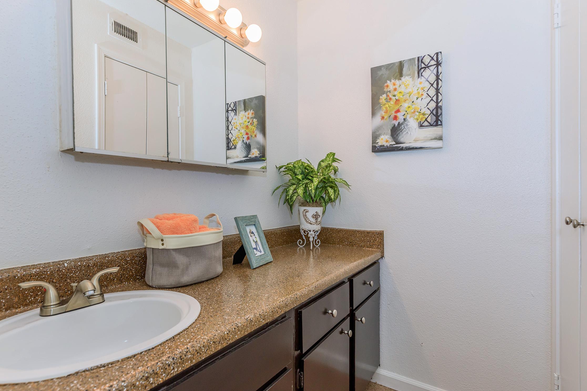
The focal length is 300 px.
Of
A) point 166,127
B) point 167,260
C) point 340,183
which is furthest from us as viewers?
point 340,183

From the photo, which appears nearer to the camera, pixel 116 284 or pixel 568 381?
pixel 116 284

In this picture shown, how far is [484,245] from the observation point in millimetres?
1437

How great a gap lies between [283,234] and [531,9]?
5.27 ft

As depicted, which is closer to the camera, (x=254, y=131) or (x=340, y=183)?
(x=254, y=131)

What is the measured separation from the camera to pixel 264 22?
1721mm

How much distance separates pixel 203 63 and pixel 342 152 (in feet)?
3.07

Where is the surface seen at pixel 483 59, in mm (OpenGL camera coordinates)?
(918, 656, -1453)

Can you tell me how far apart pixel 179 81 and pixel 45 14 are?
41 cm

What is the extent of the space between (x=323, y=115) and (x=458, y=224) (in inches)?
39.8

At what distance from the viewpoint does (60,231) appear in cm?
86

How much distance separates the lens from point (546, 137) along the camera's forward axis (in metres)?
1.31

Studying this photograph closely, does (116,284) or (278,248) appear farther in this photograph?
(278,248)

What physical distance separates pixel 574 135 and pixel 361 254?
969 mm

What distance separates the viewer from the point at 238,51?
145cm

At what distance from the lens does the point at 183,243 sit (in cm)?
94

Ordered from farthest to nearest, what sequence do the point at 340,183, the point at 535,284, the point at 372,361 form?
the point at 340,183 > the point at 372,361 > the point at 535,284

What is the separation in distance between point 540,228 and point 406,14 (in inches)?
50.1

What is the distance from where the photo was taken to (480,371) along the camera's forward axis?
143 cm

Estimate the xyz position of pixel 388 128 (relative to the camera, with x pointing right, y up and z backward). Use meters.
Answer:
(0.52, 0.37, -1.64)

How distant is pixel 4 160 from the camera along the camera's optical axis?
76 centimetres

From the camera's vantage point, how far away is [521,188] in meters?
1.36

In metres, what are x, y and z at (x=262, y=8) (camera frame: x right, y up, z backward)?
(-0.18, 1.07, -1.71)
